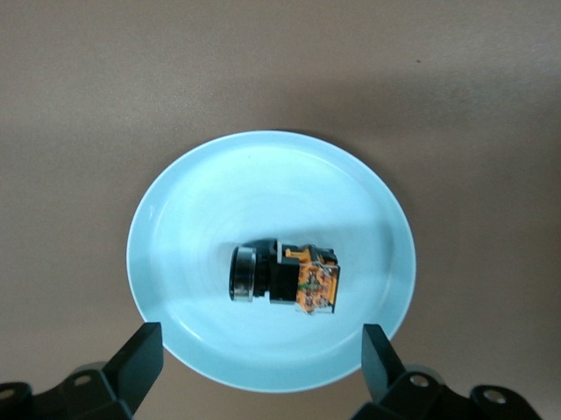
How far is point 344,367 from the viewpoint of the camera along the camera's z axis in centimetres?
24.0

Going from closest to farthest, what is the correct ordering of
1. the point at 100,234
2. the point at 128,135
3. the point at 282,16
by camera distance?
the point at 282,16, the point at 128,135, the point at 100,234

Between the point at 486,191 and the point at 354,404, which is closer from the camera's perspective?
the point at 486,191

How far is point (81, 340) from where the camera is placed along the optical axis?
262 mm

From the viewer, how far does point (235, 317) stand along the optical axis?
245mm

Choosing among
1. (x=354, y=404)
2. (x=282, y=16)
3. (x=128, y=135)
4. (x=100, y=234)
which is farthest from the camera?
(x=354, y=404)

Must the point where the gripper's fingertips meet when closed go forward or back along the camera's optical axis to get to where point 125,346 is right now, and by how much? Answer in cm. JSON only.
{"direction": "back", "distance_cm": 3.8}

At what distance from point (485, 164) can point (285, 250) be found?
0.450ft

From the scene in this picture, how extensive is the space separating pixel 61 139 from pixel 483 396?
0.25 metres

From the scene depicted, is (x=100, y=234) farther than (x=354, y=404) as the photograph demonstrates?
No

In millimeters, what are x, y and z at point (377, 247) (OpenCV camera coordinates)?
(61, 22, 221)

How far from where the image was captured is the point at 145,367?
5.26 inches

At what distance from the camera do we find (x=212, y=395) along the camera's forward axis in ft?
0.90

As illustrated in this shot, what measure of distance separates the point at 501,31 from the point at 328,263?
16.5 centimetres

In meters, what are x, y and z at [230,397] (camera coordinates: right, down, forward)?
(-0.043, 0.150, 0.274)

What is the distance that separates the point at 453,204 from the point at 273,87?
138 mm

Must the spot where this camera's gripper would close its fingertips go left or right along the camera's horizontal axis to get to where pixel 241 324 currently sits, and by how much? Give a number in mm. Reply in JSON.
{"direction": "left", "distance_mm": 20}

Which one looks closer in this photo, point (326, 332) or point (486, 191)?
point (486, 191)

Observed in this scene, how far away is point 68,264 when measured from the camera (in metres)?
0.24

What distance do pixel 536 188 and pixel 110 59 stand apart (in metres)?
0.28

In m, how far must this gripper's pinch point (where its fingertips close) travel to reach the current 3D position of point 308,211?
0.09

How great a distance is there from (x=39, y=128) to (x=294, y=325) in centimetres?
21.5

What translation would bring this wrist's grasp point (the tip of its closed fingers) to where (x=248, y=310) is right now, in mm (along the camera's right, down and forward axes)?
(-15, 7, 79)

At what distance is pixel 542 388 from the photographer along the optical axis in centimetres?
26.2

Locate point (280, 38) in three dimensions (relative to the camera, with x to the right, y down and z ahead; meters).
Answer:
(-0.001, -0.101, 0.195)

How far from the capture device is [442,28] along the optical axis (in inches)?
7.50

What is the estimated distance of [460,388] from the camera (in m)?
0.26
